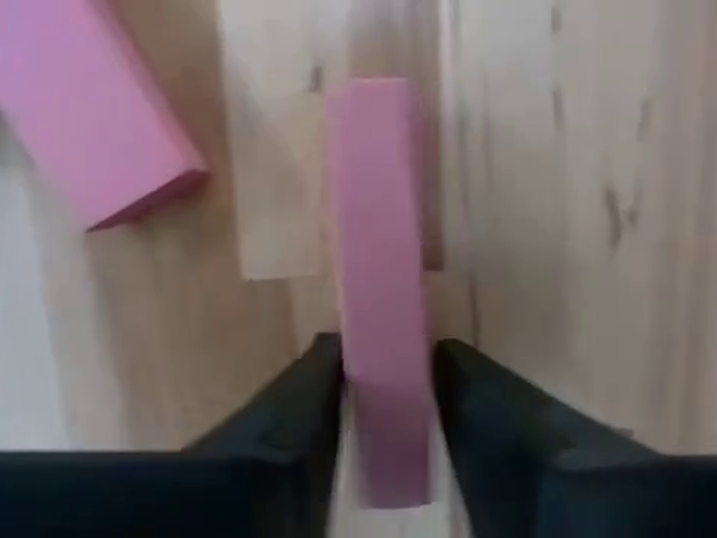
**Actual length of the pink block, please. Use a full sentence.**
The true length of the pink block, not its pixel size, is 7.1 cm.

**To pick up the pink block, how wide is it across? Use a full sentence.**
The true width of the pink block is 1.4 cm.

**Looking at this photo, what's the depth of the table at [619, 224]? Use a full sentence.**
The z-distance from the camera to the table is 9.5 cm.

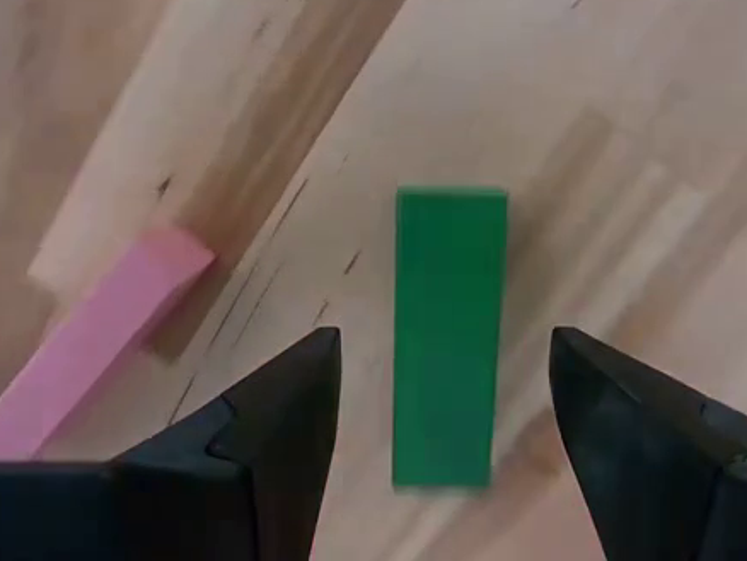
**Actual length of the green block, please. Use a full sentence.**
The true length of the green block, not its pixel size, is 7.7 cm.

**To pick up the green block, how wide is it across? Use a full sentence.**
The true width of the green block is 2.5 cm.

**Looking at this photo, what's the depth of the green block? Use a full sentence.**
The z-distance from the camera to the green block is 13.3 cm.

